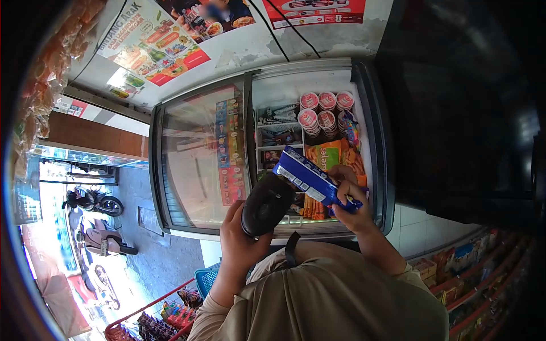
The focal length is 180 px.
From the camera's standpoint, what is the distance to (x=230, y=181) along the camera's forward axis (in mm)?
601

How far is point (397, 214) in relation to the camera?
46.69 inches

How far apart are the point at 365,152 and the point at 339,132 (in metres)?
0.231

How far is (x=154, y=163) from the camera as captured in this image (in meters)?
0.679

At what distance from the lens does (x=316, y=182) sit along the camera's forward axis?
11.52 inches

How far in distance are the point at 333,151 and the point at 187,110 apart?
2.819 ft

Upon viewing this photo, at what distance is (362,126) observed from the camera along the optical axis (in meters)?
0.563

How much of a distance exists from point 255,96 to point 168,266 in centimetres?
247.9

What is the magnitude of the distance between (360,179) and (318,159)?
7.26 inches

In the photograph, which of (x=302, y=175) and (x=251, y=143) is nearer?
(x=302, y=175)

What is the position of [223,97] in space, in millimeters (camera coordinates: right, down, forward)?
(-245, -350, 702)

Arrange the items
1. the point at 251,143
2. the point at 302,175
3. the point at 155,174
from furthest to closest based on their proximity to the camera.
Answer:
the point at 155,174, the point at 251,143, the point at 302,175

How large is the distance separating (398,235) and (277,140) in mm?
1275

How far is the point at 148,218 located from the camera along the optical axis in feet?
6.627

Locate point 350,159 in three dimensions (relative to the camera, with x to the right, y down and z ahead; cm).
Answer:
(28.5, -6.4, 64.5)

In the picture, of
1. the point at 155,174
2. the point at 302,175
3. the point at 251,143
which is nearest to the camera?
the point at 302,175

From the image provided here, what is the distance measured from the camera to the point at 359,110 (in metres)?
0.570

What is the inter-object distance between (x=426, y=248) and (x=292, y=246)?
157.6cm

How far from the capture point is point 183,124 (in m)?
0.820

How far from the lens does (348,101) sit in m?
0.613

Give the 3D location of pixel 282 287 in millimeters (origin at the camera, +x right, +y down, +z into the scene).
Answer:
(7, 177, 235)

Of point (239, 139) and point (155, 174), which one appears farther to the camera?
point (155, 174)
